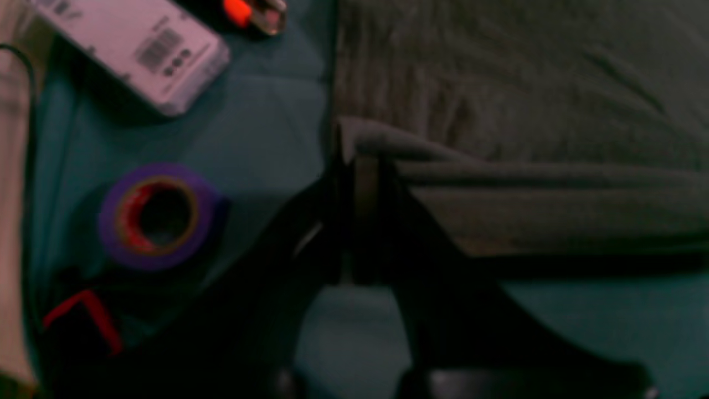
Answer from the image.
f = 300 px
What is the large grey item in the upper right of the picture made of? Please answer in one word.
Fabric

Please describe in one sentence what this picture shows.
A dark gripper is positioned at the edge of a folded grey cloth on a teal surface, with a roll of purple tape, a white box bearing a barcode and a few other small items to the left.

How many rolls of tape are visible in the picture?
There is one roll of tape.

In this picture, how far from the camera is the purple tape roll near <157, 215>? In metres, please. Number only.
0.15

